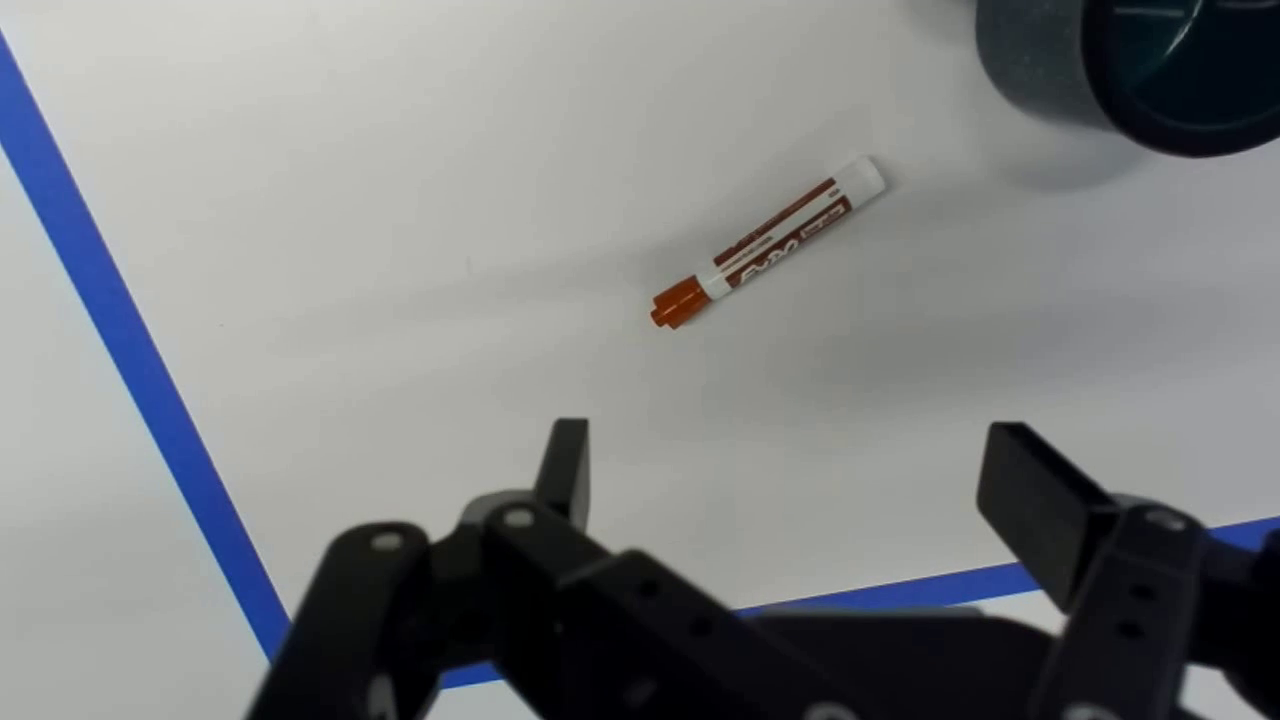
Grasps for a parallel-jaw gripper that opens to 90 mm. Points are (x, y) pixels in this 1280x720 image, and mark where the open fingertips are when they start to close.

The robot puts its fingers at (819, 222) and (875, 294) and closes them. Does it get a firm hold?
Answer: No

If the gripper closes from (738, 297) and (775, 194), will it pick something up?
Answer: No

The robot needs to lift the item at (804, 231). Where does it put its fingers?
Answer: [[738, 211], [780, 277]]

